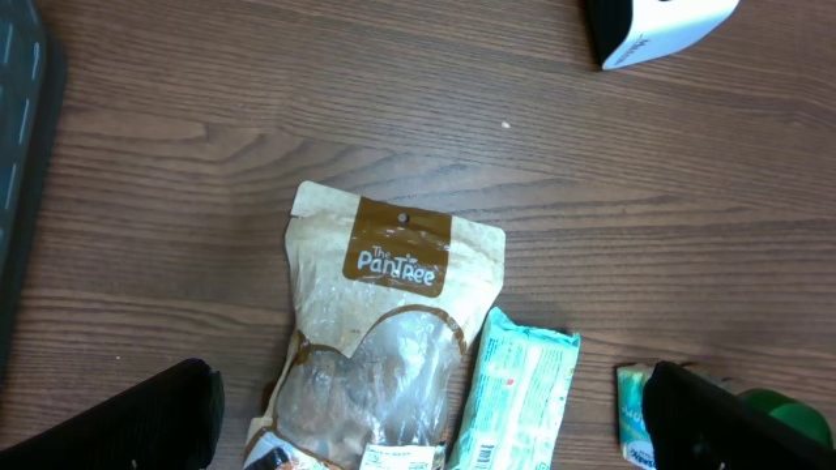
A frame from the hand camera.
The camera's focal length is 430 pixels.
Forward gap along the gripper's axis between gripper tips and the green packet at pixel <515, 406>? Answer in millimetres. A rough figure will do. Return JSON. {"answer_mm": 150}
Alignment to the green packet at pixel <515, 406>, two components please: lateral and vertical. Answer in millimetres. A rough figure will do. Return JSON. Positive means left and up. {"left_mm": -70, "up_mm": -174}
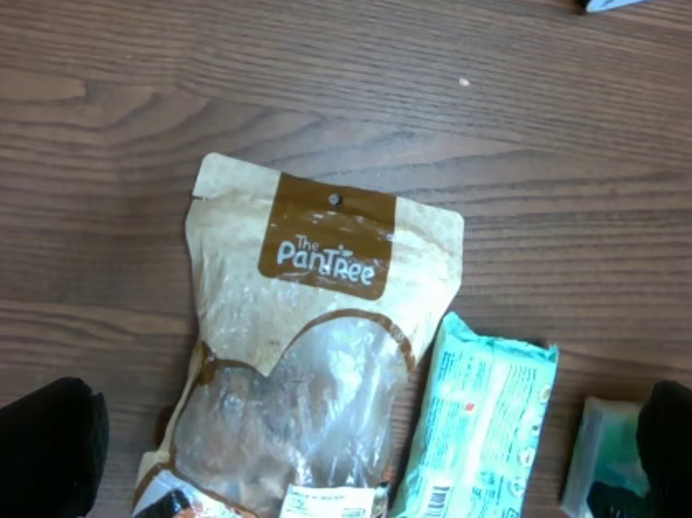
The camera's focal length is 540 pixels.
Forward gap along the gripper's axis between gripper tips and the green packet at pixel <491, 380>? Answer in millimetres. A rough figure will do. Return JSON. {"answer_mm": 163}
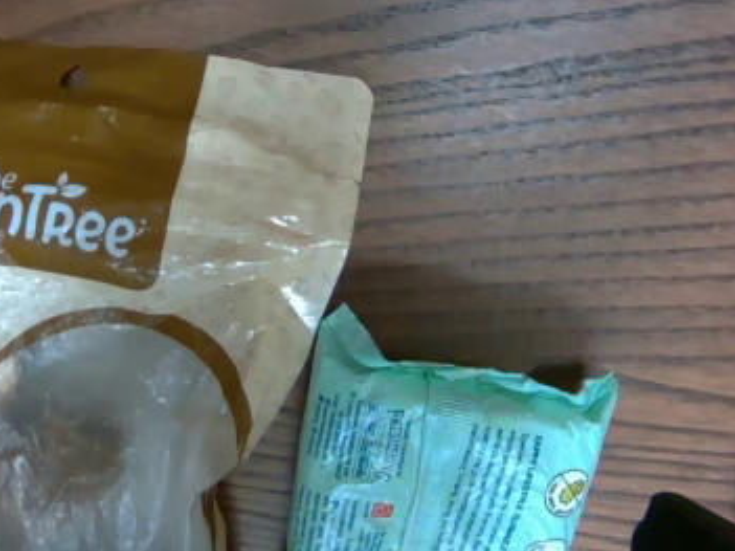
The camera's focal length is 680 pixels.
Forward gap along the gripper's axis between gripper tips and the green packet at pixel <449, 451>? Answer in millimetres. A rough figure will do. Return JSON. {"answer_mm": 63}
